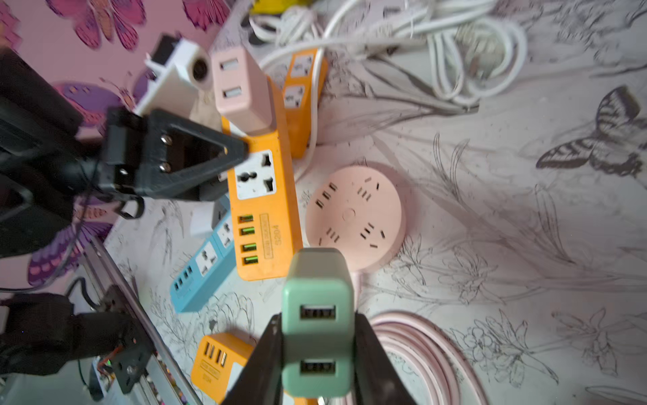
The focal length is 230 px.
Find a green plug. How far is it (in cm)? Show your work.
Location: (317, 317)
Edge pixels: (281, 322), (354, 322)
Size in the image = 354 - 281 = 73 px
True size: about 2.5 cm
Depth = focal length * true size / size in the image = 230 * 2.5 / 73 = 7.9 cm
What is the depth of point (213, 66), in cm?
14.6
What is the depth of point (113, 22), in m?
0.52
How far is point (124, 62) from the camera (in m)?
0.55
